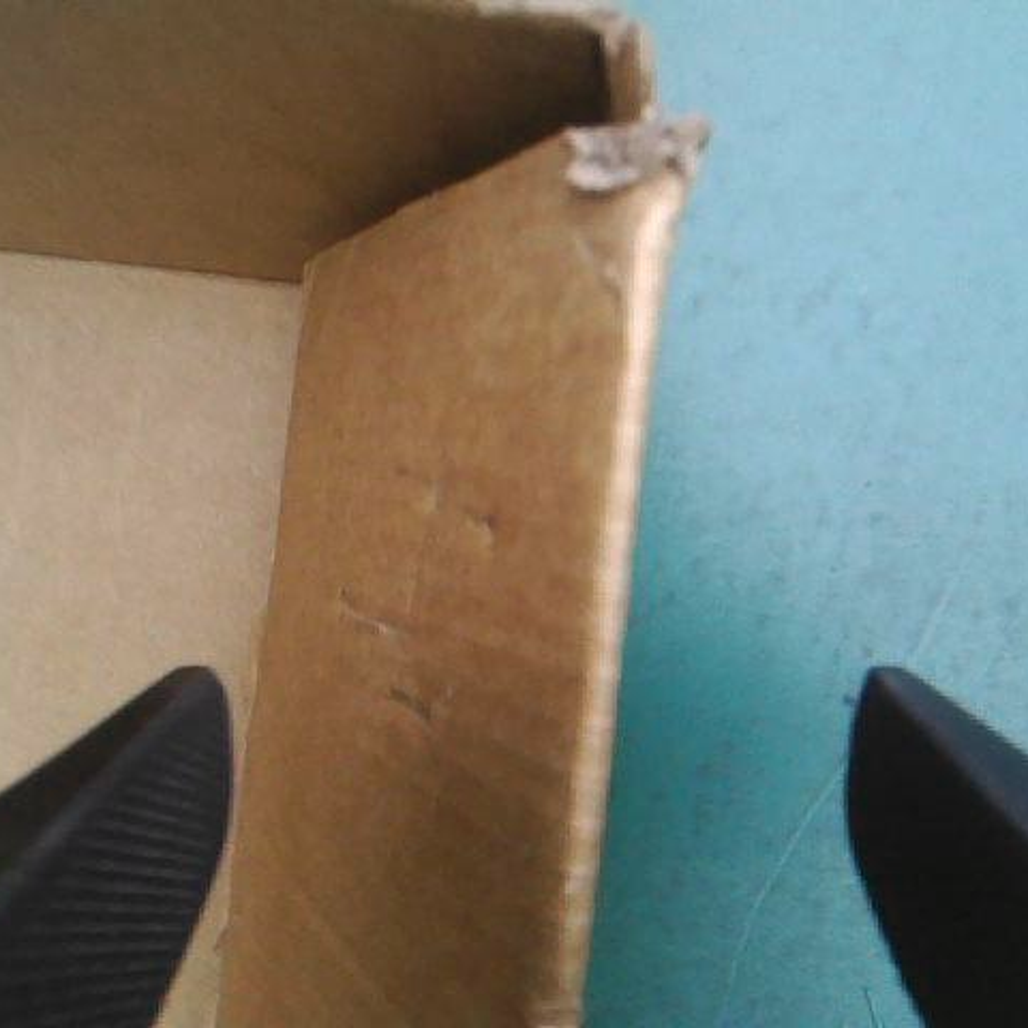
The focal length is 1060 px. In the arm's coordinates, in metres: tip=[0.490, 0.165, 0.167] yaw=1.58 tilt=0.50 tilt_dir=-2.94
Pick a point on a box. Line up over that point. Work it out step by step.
Box: pixel (251, 305)
Spot straight below the gripper: (570, 689)
Gap right in the picture ≈ -0.064 m
Gap up in the picture ≈ 0.074 m
Picture right, in the arm's axes = (cos(yaw), sin(yaw)) = (cos(1.58), sin(1.58)) = (-0.009, 1.000)
Picture up, in the arm's axes = (-sin(yaw), cos(yaw)) = (-1.000, -0.009)
Move = gap right × picture right + gap up × picture up = -0.064 × (-0.009, 1.000) + 0.074 × (-1.000, -0.009) = (-0.073, -0.065) m
New position = tip + move = (0.490, 0.165) + (-0.073, -0.065) = (0.417, 0.100) m
Distance to move = √((-0.073)² + (-0.065)²) = 0.098 m
Lined up before moving (within 0.02 m)? 0.098 ≥ 0.02, so no
